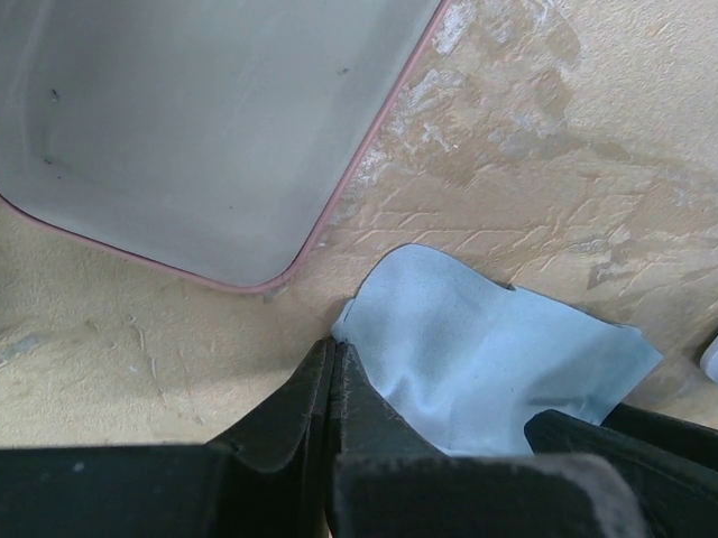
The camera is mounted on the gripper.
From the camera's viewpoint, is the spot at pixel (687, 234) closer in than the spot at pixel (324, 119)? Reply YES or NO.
NO
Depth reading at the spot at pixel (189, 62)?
103mm
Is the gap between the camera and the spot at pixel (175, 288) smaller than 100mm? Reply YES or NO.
NO
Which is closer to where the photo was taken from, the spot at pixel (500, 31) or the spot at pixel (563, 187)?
the spot at pixel (500, 31)
